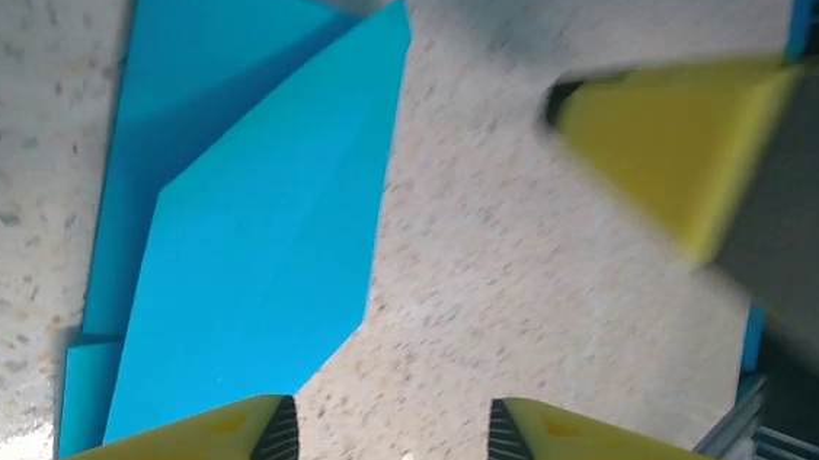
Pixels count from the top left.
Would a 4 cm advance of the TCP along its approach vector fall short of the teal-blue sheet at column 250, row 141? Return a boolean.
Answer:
True
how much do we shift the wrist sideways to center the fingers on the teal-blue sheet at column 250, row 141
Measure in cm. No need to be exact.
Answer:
4 cm to the left
